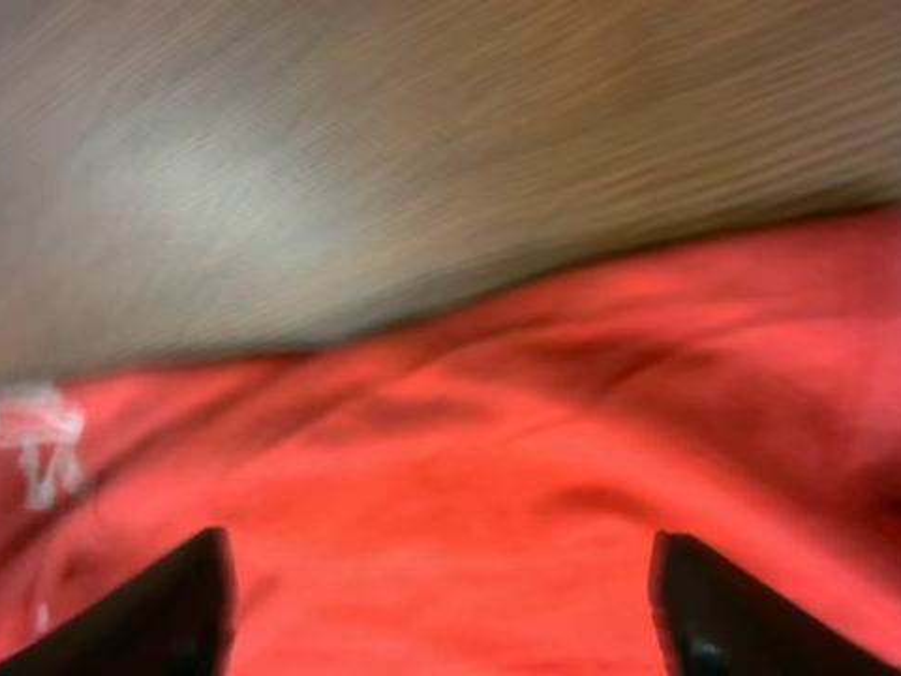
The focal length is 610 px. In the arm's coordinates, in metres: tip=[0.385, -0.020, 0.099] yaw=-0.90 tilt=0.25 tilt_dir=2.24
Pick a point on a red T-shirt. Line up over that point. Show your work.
Red T-shirt: at (764, 393)
Going straight down, the gripper lands at: (541, 311)
Offset right in the picture: about 0.068 m
Offset up in the picture: about -0.019 m
Picture right, in the arm's axes = (cos(yaw), sin(yaw)) = (cos(-0.90), sin(-0.90)) = (0.622, -0.783)
Picture up, in the arm's axes = (-sin(yaw), cos(yaw)) = (0.783, 0.622)
Move = offset right * picture right + offset up * picture up = 0.068 * (0.622, -0.783) + (-0.019) * (0.783, 0.622) = (0.027, -0.065) m
Goal = tip + move = (0.385, -0.020) + (0.027, -0.065) = (0.412, -0.085) m
Distance to move = sqrt(0.027^2 + (-0.065)^2) = 0.070 m
Lined up to begin with (within 0.02 m)? 0.070 >= 0.02, so no
